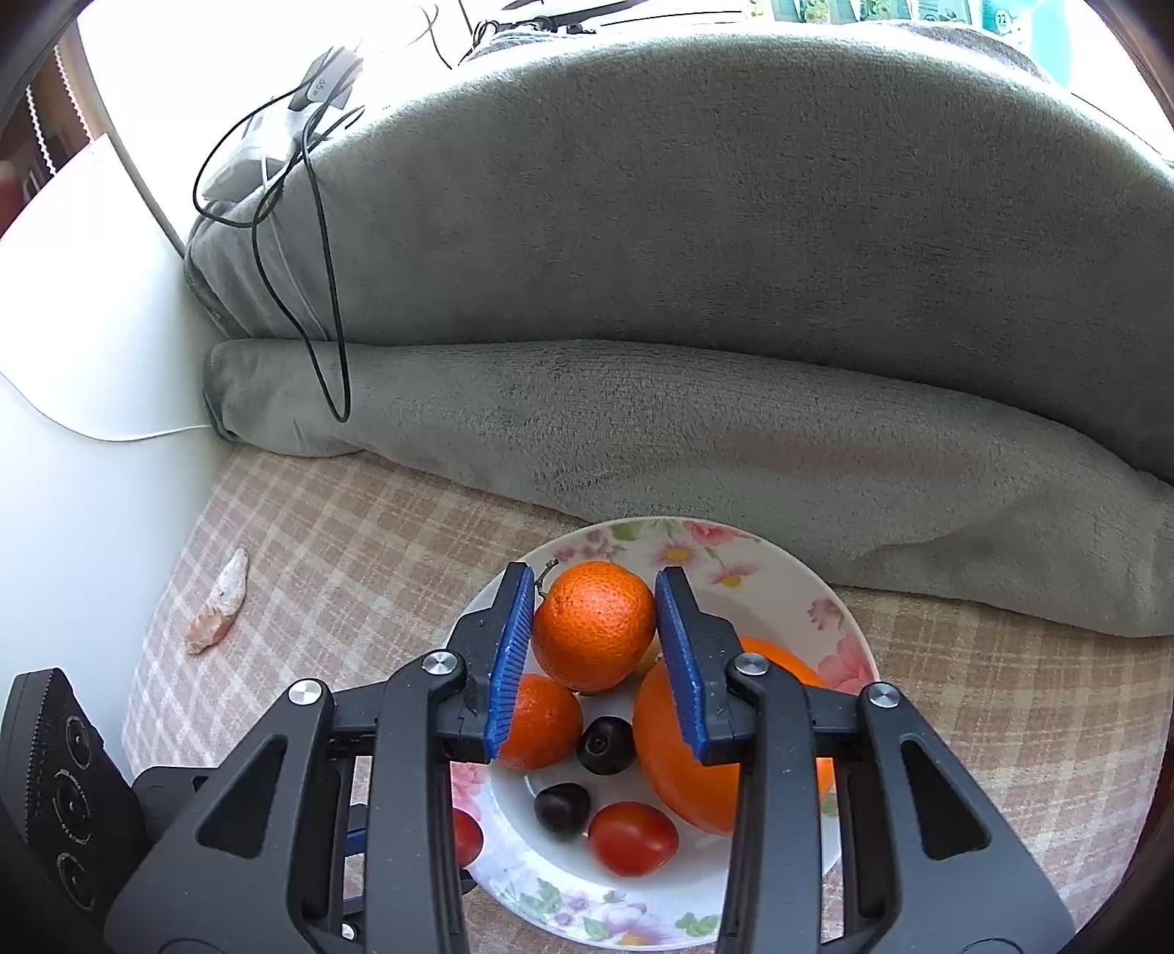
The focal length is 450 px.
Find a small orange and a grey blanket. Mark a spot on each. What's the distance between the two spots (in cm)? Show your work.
Small orange: at (596, 617), depth ≈ 10.6 cm
Grey blanket: at (841, 210), depth ≈ 10.7 cm
Offset in the image plane ≈ 13.8 cm
Depth offset = 10.7 − 10.6 = 0.1 cm
Straight-line distance = √(offset in the image plane² + depth offset²) = √(13.8² + 0.1²) = 13.8 cm
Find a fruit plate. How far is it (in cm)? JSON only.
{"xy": [743, 577], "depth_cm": 16.8}
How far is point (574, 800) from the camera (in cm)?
13.6
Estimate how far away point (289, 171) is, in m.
0.174
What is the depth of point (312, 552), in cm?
26.8
